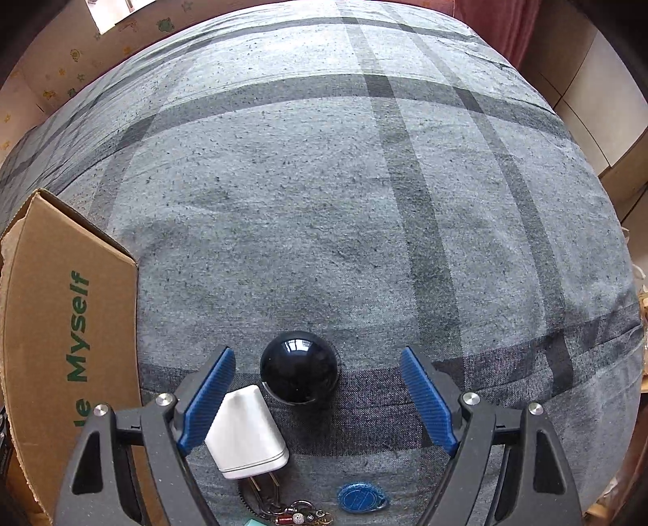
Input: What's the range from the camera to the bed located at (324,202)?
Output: About 16.5 cm.
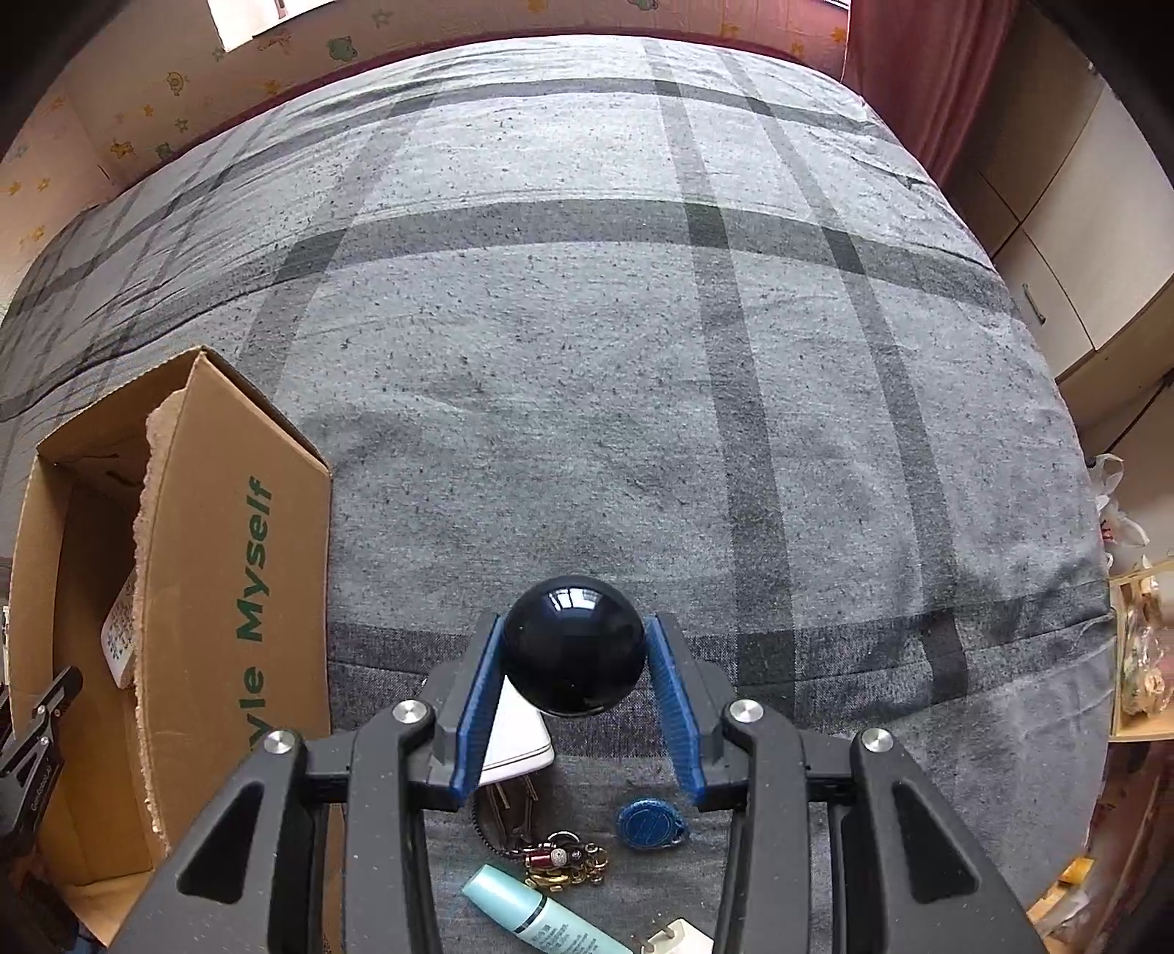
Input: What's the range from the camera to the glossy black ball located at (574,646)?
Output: About 10.1 cm.
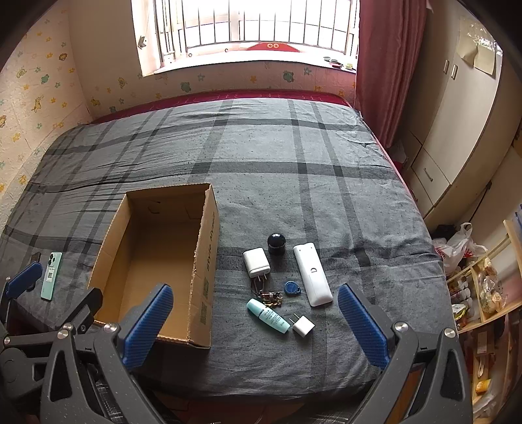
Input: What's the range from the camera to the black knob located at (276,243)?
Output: About 39.8 cm.
